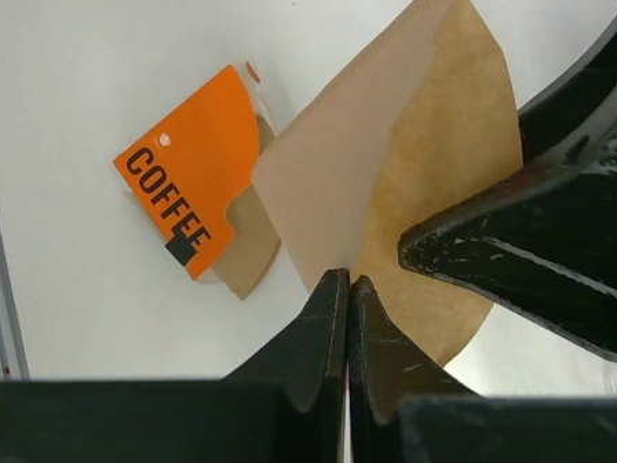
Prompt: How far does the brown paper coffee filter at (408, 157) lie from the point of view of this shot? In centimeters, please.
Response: 15.8 cm

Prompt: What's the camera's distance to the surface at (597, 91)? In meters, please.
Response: 0.162 m

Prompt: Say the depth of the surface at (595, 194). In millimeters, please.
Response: 129 mm

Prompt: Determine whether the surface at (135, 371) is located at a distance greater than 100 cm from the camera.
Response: no

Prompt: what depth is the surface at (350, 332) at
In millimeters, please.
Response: 102 mm

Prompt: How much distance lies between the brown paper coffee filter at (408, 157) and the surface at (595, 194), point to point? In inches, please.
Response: 2.1 in

